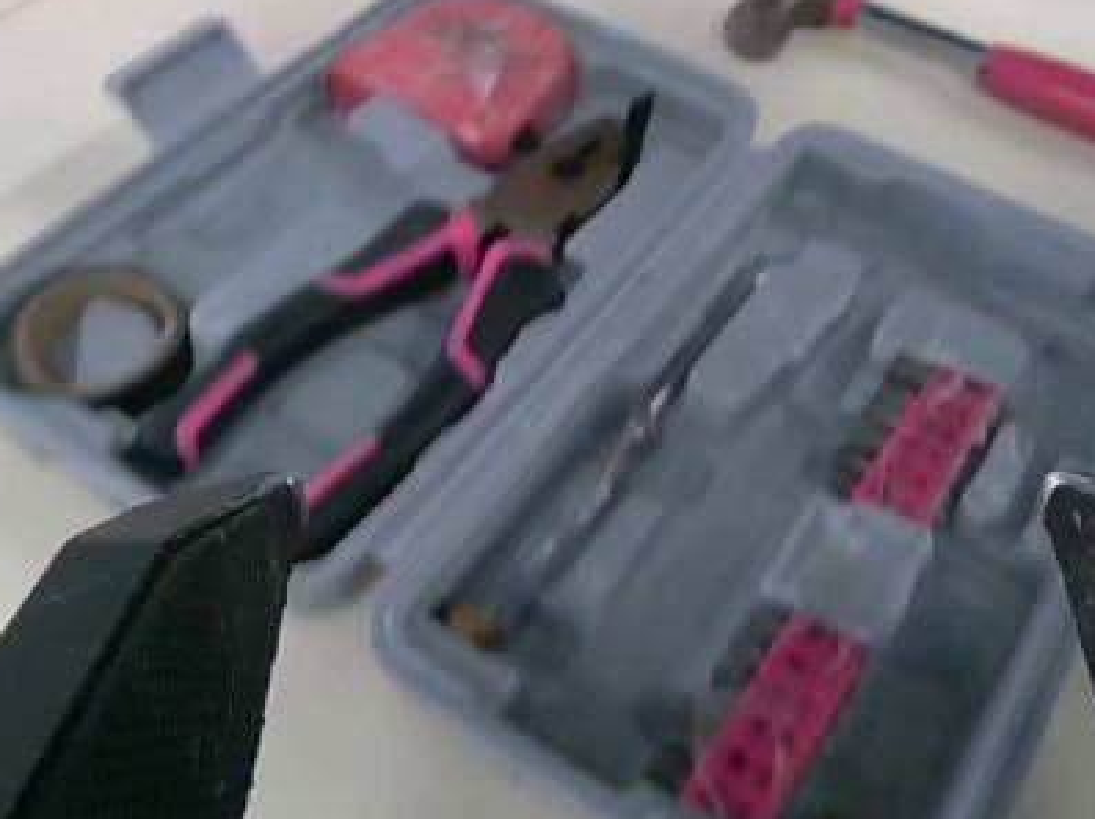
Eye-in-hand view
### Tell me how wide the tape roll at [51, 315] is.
4.1 centimetres

